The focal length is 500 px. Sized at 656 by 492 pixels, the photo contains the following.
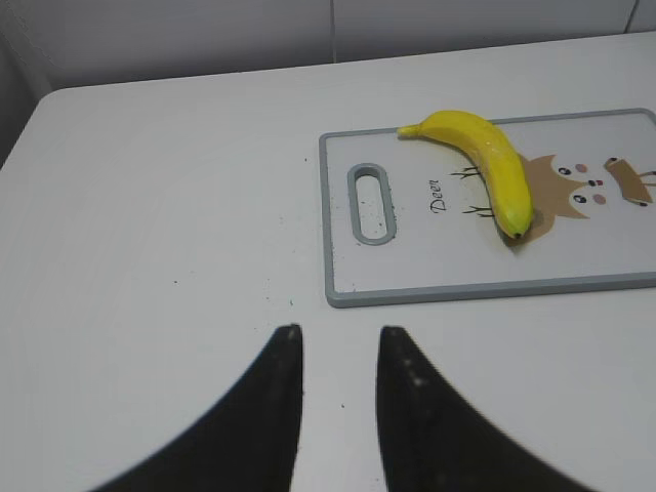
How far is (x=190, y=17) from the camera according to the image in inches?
25.44

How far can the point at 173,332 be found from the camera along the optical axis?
407mm

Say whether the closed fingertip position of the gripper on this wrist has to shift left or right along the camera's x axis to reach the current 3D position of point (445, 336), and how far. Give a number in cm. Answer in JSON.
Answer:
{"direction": "right", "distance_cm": 8.6}

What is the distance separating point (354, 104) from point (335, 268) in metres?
0.251

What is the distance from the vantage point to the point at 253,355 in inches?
15.30

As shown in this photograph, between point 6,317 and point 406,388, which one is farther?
point 6,317

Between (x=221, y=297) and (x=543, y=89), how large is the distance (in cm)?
44.1

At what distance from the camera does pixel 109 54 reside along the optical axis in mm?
678

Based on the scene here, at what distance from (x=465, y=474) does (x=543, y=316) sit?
36.5 centimetres

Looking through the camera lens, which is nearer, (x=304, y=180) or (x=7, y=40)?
(x=304, y=180)

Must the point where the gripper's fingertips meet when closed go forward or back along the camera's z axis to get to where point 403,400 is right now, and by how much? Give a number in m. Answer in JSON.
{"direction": "back", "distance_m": 0.032}

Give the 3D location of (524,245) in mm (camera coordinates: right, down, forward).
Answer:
(166, 13, 436)

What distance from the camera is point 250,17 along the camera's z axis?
0.649 meters

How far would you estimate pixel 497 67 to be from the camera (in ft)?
2.079

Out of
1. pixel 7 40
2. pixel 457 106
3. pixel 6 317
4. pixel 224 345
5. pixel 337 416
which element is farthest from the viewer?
pixel 7 40

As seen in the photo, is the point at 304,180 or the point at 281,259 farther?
the point at 304,180

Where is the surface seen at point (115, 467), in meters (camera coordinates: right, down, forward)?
(-0.145, 0.159, 0.340)

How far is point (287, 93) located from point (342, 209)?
21.8 centimetres

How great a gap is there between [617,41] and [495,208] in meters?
0.382

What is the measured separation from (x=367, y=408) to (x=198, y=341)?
0.143 metres

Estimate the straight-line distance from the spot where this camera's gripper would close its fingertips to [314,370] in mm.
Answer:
267

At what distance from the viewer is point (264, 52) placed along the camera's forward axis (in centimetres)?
68.4

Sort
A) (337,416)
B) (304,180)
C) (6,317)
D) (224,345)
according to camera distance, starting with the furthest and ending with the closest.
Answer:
(304,180)
(6,317)
(224,345)
(337,416)

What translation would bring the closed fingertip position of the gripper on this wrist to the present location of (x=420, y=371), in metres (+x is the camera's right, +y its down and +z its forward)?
(0.015, -0.006, -0.026)

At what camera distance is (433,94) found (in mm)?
604

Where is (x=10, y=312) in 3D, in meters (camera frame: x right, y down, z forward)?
(-0.272, 0.069, 0.430)

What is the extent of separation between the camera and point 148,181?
1.747 ft
